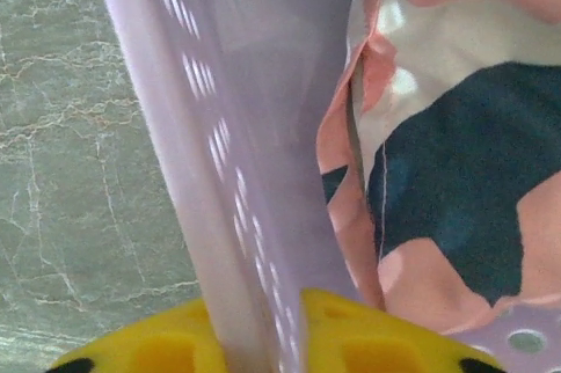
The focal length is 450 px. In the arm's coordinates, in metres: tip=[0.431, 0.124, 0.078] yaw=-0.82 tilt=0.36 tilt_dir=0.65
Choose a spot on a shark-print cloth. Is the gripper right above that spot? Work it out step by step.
Shark-print cloth: pixel (458, 200)
Spot straight below the gripper: (277, 310)
Offset right in the picture: about 0.043 m
Offset up in the picture: about 0.018 m
Picture right, in the arm's axes = (cos(yaw), sin(yaw)) = (cos(-0.82), sin(-0.82)) = (0.682, -0.731)
Picture up, in the arm's axes = (-sin(yaw), cos(yaw)) = (0.731, 0.682)
Move = offset right * picture right + offset up * picture up = 0.043 * (0.682, -0.731) + 0.018 * (0.731, 0.682) = (0.042, -0.019) m
New position = tip + move = (0.431, 0.124) + (0.042, -0.019) = (0.473, 0.105) m
Length of the move = sqrt(0.042^2 + (-0.019)^2) = 0.046 m
Lined up (within 0.02 m)? 0.046 >= 0.02, so no
